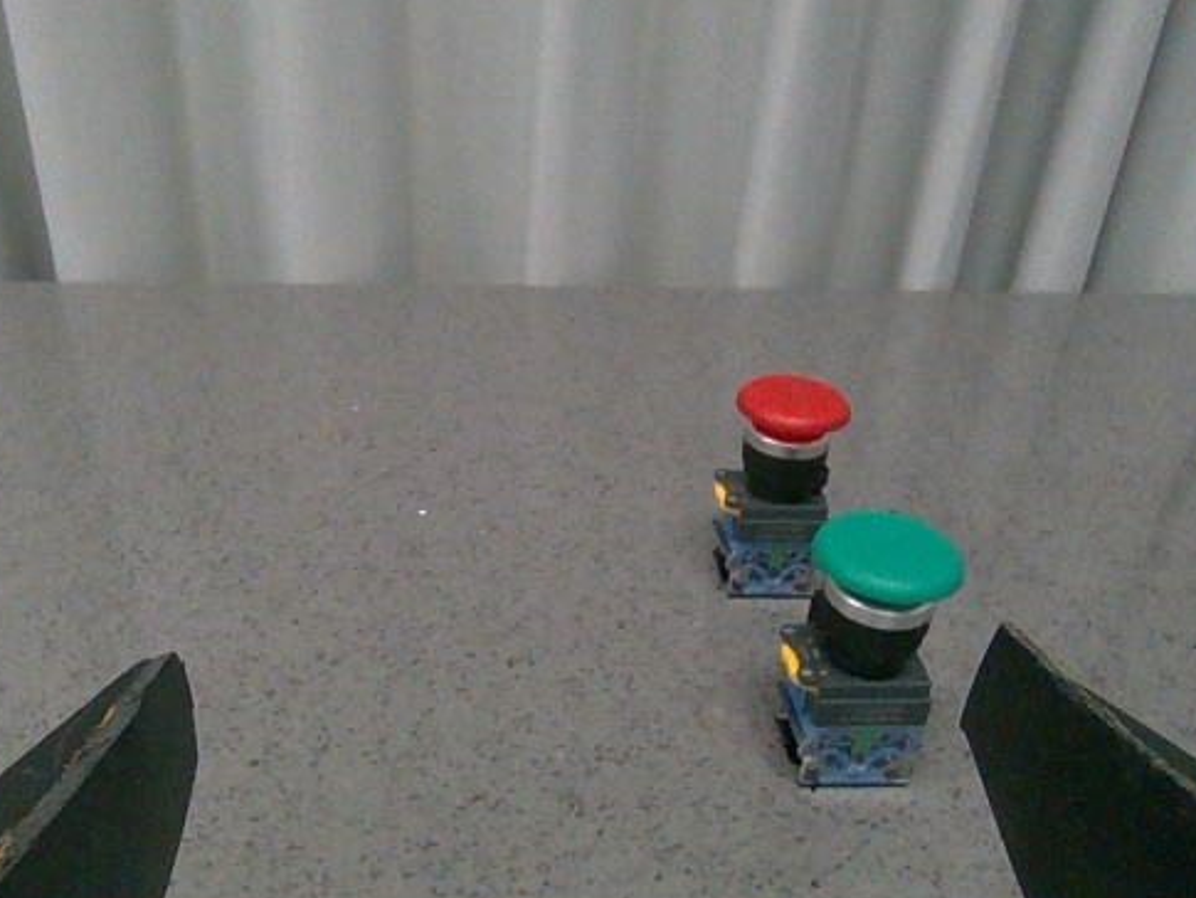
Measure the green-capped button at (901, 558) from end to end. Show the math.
Actual span ≈ 3.7 cm
Endpoints: (815, 558), (960, 558)
Span in the image = 960 - 815 = 145 px
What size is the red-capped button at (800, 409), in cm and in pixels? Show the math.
Actual span ≈ 3.7 cm
Endpoints: (738, 409), (849, 409)
Span in the image = 849 - 738 = 111 px
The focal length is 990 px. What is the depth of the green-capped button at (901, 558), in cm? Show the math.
Depth = focal length × actual span / span in the image = 990 × 3.7 / 145 = 25.3 cm
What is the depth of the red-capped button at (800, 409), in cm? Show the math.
Depth = focal length × actual span / span in the image = 990 × 3.7 / 111 = 33.0 cm
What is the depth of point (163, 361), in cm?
56.7
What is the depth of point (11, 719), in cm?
31.3
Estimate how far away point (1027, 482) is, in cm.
44.7
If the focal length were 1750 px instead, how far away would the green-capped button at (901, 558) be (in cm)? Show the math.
Depth = focal length × actual span / span in the image = 1750 × 3.7 / 145 = 44.7 cm
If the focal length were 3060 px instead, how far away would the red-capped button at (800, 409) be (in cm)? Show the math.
Depth = focal length × actual span / span in the image = 3060 × 3.7 / 111 = 102.0 cm
